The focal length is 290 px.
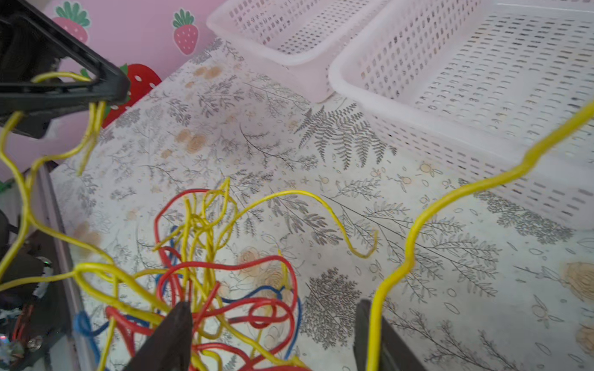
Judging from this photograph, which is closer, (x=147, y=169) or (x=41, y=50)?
(x=41, y=50)

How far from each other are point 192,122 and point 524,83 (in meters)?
0.462

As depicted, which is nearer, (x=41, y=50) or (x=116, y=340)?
(x=41, y=50)

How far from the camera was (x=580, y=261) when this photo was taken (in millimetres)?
247

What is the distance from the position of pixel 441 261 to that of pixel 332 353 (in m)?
0.120

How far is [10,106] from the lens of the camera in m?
0.142

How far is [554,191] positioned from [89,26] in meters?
0.720

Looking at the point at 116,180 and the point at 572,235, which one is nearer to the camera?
the point at 572,235

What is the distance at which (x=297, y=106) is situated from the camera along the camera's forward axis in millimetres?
429

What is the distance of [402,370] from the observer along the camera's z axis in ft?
0.235

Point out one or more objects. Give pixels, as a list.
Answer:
- loose yellow strand (525,167)

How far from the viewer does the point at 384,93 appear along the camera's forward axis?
1.114 ft

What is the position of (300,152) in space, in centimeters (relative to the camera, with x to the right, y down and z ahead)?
(0.2, -4.3, 38.0)

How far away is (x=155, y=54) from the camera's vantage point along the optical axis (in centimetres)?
61.6

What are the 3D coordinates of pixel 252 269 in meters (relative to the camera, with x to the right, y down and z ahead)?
(-0.049, 0.082, 0.314)

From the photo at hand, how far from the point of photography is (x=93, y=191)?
46.0 centimetres

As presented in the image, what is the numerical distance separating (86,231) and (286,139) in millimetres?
327

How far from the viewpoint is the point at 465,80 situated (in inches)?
14.13
